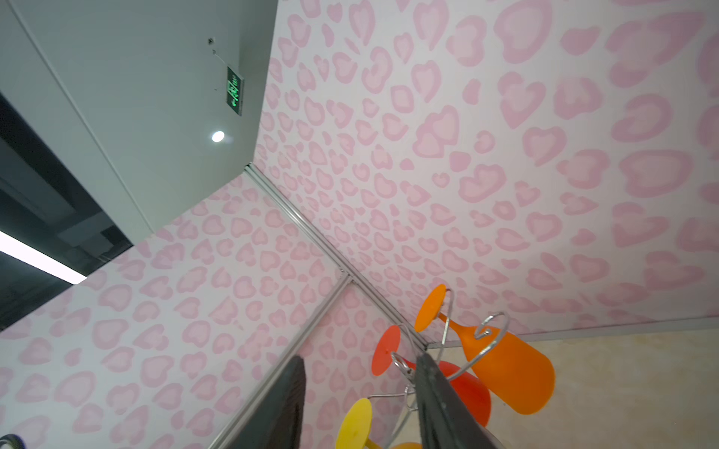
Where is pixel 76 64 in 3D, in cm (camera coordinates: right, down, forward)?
(-143.6, -77.5, 128.9)

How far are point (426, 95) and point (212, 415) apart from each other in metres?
0.909

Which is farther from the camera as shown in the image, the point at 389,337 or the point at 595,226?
the point at 595,226

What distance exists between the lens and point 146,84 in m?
1.599

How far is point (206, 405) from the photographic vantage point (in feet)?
2.244

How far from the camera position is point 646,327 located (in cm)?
45.0

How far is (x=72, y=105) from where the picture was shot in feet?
4.564

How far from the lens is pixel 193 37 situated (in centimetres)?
163.2

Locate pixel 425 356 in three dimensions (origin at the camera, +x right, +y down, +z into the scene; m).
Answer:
(0.024, 0.043, 0.089)

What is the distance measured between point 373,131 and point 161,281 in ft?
2.409

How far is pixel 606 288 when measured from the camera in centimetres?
47.9

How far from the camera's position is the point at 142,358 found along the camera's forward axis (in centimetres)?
66.8

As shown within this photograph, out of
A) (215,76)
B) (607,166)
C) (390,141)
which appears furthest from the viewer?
(215,76)

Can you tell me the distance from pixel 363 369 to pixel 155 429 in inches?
23.16

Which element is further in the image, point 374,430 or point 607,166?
point 374,430

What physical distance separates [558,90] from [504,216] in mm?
226

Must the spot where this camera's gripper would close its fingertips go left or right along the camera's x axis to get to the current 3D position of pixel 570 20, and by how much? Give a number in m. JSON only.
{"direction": "right", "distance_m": 0.275}

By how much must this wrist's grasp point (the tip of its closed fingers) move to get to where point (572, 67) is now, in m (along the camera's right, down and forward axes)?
(0.297, -0.254, 0.251)

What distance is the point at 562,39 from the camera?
0.336 metres

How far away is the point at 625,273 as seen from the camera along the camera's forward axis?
44.4 cm

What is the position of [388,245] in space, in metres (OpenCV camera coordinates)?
(0.100, 0.059, 0.793)

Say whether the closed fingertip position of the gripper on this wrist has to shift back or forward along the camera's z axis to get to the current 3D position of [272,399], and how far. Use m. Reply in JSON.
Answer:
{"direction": "back", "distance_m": 0.023}

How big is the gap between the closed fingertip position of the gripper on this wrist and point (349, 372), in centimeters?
87.6

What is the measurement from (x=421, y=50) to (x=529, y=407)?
0.531m

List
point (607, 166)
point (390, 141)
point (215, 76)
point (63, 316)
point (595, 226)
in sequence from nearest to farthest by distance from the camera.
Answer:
point (607, 166), point (595, 226), point (390, 141), point (63, 316), point (215, 76)

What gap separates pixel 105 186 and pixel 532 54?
2627mm

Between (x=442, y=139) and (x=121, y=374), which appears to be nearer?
(x=442, y=139)
